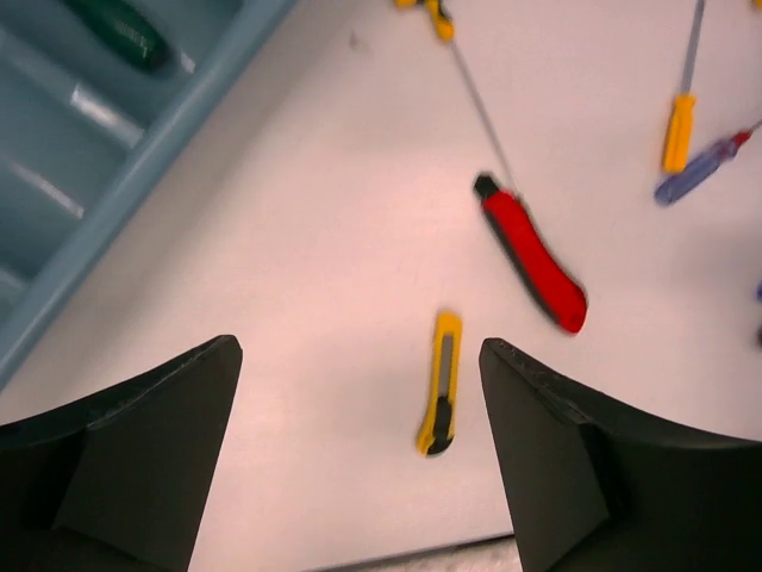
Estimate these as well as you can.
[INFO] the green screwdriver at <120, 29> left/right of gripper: left
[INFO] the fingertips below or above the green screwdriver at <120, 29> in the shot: below
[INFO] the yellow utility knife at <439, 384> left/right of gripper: right
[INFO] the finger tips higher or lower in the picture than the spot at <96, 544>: higher
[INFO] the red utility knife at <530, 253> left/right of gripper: right
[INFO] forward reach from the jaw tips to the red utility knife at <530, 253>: 18.9 centimetres
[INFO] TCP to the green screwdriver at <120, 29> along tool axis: 23.0 centimetres
